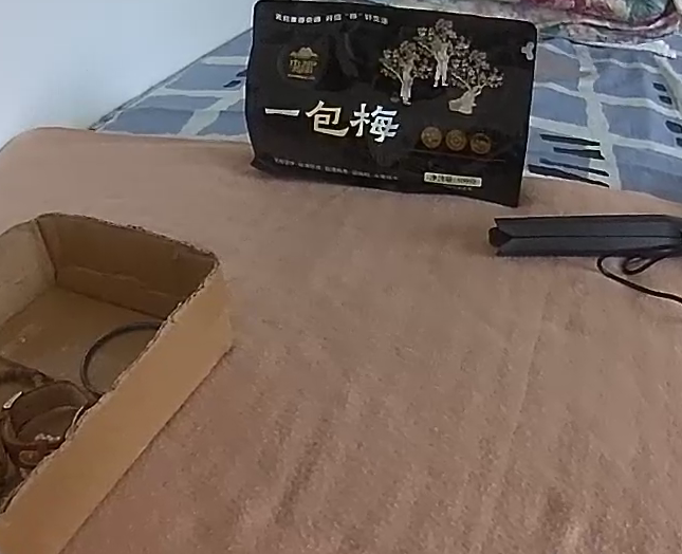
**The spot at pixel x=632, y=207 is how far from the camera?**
approximately 20.7 in

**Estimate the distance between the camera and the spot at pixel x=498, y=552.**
approximately 10.8 in

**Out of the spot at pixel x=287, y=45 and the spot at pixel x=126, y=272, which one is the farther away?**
the spot at pixel x=287, y=45

